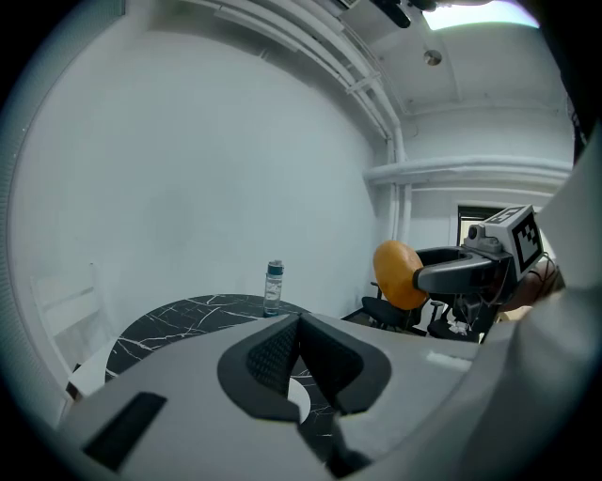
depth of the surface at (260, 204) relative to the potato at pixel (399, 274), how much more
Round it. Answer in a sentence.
With the potato at pixel (399, 274) set to zero depth, the surface at (260, 204) sits at 0.77 m.
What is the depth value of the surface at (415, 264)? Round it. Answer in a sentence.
Looking through the camera, the surface at (415, 264) is about 0.14 m away.
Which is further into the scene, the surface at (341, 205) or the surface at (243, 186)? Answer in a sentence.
Of the surface at (341, 205) and the surface at (243, 186), the more distant from the viewpoint is the surface at (341, 205).
